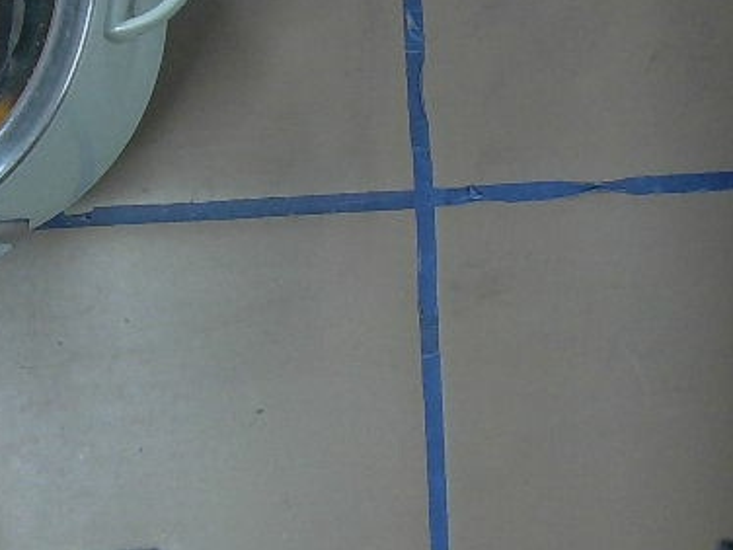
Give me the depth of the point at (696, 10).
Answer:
Approx. 460 mm.
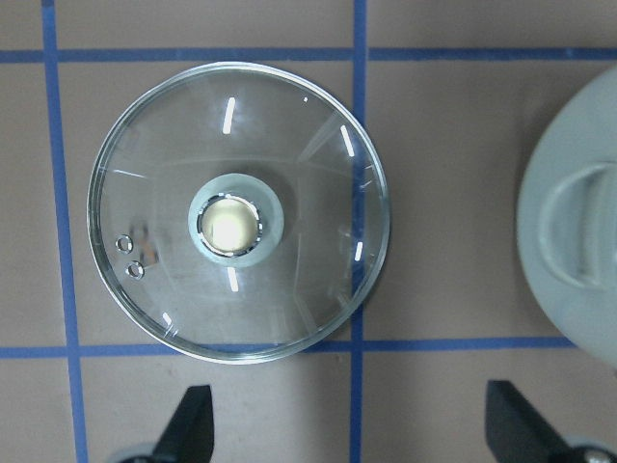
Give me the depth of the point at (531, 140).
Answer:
Approx. 357 mm.
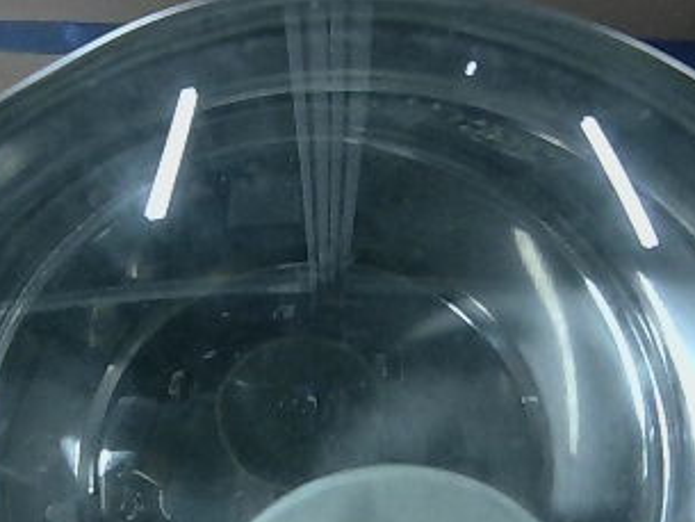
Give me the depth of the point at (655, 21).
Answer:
Approx. 340 mm.
